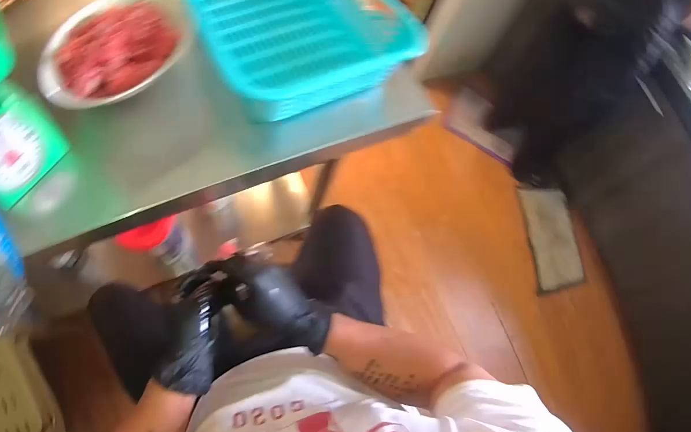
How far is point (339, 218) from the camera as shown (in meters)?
0.697

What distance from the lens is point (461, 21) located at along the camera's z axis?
3.916 ft

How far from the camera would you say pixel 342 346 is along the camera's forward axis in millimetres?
411

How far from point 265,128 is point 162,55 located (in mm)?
172

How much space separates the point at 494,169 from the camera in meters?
1.502

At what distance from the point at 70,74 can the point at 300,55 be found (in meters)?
0.324

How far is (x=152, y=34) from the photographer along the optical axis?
0.370m

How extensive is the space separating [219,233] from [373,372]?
2.775 feet

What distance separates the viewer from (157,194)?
0.440m

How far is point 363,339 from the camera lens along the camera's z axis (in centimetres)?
41.3

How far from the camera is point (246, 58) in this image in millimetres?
457

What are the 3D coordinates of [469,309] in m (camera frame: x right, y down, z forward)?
(0.456, 0.353, 1.228)

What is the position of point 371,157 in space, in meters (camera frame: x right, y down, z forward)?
(0.103, -0.228, 1.373)

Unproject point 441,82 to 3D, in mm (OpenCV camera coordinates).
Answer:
(441, -595, 1498)

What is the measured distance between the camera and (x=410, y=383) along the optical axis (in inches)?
15.64
